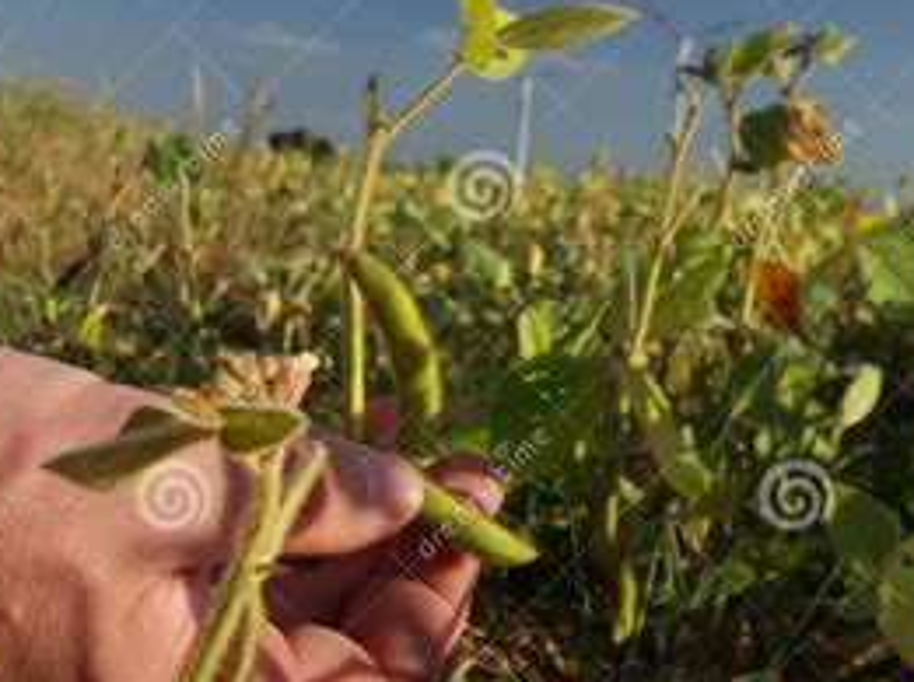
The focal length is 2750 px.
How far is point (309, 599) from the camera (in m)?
0.684
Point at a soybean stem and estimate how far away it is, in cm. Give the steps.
Location: (358, 236)
Endpoints: (348, 431), (453, 57)
Size in pixels = √((453 − 348)² + (431 − 57)²) = 388 px
Physical size ≈ 9.7 cm
Depth = focal length × physical size / size in pixels = 2750 × 9.7 / 388 = 68.7 cm
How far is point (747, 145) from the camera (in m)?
0.823
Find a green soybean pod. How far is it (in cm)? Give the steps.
Location: (404, 347)
Endpoints: (369, 253), (425, 449)
Size in pixels = √((425 − 369)² + (449 − 253)²) = 204 px
Physical size ≈ 5.1 cm
Depth = focal length × physical size / size in pixels = 2750 × 5.1 / 204 = 68.7 cm
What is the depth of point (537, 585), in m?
0.863
